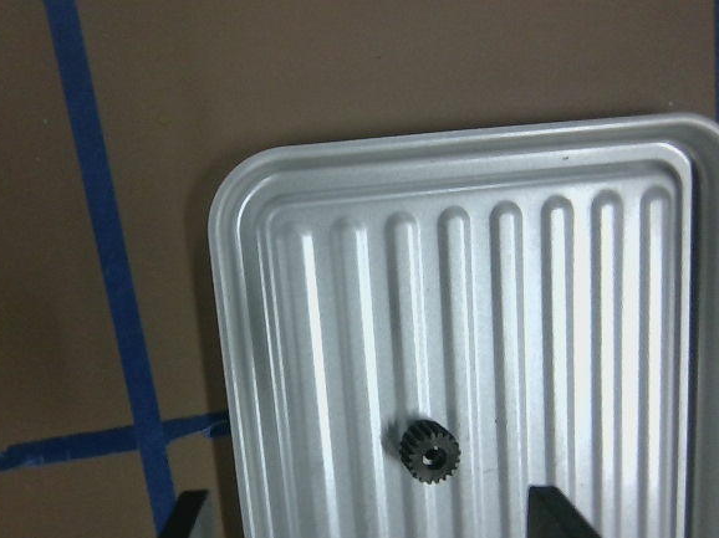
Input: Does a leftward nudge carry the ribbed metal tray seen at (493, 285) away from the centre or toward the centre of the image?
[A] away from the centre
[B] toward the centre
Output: [B]
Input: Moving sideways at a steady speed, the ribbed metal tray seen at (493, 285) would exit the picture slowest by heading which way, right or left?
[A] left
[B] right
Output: [A]
